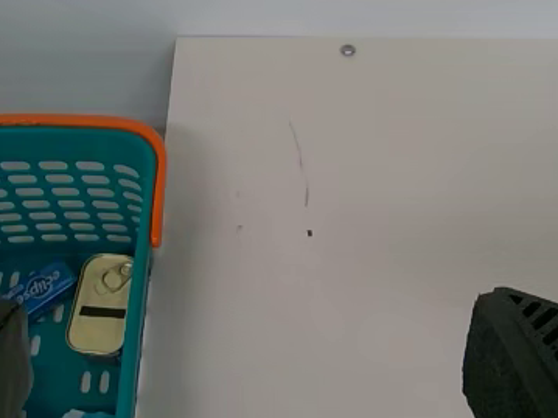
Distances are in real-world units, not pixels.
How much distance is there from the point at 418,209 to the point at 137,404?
0.903 feet

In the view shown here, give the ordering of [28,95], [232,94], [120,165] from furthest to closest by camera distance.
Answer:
[28,95] > [232,94] > [120,165]

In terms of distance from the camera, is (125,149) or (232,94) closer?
(125,149)

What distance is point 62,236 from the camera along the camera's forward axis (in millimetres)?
628

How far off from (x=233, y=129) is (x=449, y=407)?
0.985ft

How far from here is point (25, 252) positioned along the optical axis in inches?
25.15

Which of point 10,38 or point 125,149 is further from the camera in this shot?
point 10,38

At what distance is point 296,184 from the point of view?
0.528 metres

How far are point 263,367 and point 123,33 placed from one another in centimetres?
36.0

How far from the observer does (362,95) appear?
1.895 ft

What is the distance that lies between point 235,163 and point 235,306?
0.442 feet

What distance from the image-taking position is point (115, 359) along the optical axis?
572 mm

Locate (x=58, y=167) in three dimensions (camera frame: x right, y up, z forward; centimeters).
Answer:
(-19.6, 3.7, 54.4)

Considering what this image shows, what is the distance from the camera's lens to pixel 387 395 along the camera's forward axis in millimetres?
432

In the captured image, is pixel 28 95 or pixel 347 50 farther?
pixel 28 95

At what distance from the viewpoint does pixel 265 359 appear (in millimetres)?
447

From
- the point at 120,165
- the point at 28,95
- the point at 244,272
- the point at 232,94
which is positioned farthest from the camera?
the point at 28,95

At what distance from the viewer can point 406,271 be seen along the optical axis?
1.588 feet

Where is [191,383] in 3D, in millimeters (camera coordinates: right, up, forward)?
(-64, -128, 438)

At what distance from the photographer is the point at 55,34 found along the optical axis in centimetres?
60.5

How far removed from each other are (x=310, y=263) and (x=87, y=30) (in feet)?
1.059

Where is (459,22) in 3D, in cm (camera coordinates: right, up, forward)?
(17.6, 18.1, 59.9)

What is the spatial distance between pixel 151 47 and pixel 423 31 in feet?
0.890
